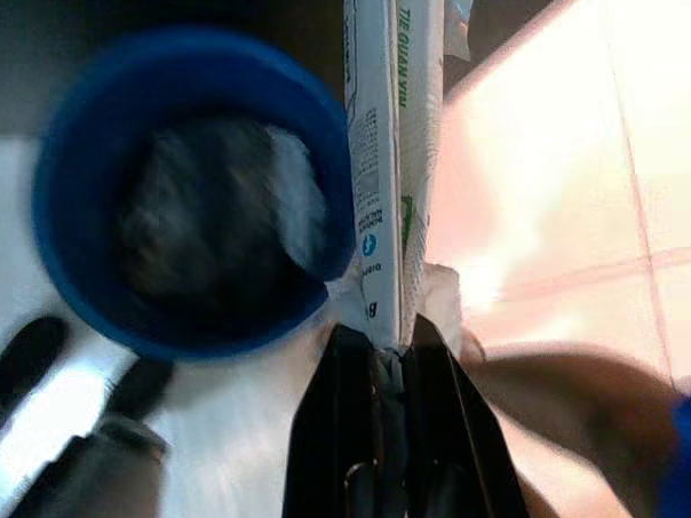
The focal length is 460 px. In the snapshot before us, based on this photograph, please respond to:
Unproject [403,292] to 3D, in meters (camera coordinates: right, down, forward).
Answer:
(0.011, 0.006, 0.087)

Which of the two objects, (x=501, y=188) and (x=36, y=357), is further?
(x=501, y=188)

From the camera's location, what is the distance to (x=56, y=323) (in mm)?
625

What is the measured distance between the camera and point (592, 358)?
18.23 inches

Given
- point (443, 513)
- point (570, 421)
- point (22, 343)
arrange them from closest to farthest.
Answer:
1. point (443, 513)
2. point (570, 421)
3. point (22, 343)

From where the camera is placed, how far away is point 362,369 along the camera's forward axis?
3.06 inches

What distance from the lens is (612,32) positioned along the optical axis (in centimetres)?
94.4

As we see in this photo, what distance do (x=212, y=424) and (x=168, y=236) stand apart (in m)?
0.29

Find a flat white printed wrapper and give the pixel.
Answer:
[387, 162]

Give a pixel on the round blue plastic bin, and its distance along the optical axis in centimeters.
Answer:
(188, 191), 52.9 centimeters

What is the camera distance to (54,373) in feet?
2.05

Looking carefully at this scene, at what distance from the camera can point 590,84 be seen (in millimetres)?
911

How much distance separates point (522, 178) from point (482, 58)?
250 mm

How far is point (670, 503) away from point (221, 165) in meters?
0.47

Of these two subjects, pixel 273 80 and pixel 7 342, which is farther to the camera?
pixel 7 342

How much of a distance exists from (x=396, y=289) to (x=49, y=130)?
414mm

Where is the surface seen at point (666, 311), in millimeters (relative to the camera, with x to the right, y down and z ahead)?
(614, 101, 889)

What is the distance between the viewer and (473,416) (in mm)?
73

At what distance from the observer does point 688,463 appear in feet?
0.97
